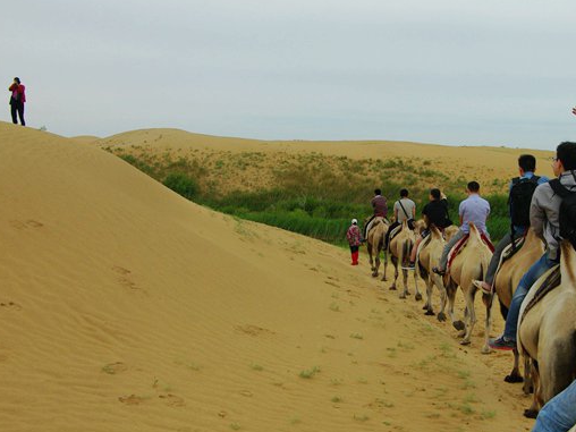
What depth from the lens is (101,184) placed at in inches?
621

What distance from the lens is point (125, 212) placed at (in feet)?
47.5

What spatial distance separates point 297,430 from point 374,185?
44312mm

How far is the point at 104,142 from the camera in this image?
83777mm

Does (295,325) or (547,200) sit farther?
(295,325)

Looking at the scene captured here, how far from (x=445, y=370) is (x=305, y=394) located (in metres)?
2.85

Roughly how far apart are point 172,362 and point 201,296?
3.09 m

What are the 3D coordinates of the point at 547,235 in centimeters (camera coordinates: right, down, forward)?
(264, 18, 671)

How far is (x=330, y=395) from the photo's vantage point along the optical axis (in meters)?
8.50

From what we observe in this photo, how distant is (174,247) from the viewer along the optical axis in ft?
45.4

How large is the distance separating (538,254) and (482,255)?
164 inches

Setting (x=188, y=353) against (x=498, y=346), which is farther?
(x=188, y=353)

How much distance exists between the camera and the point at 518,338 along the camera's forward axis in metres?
6.45

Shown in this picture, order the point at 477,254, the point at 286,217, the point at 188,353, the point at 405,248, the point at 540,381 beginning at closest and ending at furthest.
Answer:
the point at 540,381 < the point at 188,353 < the point at 477,254 < the point at 405,248 < the point at 286,217

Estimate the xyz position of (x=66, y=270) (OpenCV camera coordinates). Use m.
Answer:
(-3.22, 0.84, 10.84)

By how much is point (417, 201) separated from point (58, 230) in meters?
36.2

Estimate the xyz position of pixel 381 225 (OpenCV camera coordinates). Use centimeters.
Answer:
(293, 28, 2127)

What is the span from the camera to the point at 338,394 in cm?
858

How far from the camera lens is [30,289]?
9.91m

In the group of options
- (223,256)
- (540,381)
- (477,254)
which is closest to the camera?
(540,381)

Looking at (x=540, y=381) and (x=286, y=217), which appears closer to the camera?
(x=540, y=381)

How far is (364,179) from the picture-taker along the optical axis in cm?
5393

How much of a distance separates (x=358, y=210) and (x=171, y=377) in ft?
97.1
